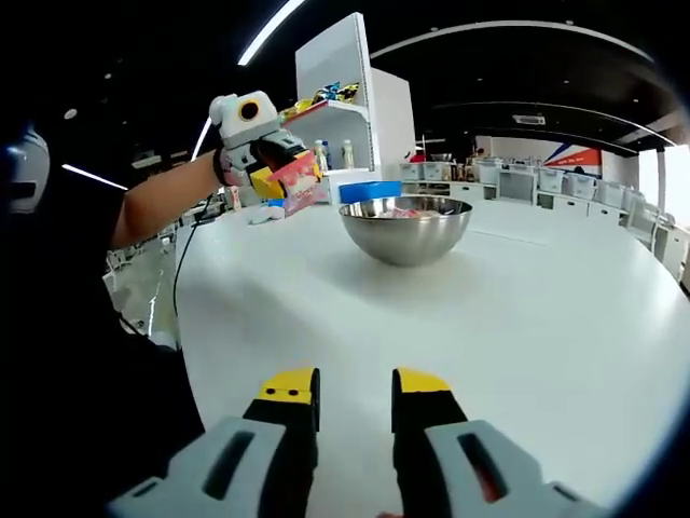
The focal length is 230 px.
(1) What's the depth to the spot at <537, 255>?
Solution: Approximately 32.4 cm.
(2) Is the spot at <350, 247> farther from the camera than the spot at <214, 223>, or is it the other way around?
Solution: The spot at <214, 223>.
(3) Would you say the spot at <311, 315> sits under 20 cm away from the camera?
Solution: No.
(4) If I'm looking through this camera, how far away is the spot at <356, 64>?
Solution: Approximately 100.3 cm.
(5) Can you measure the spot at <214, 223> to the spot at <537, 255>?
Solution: Approximately 140.1 cm.
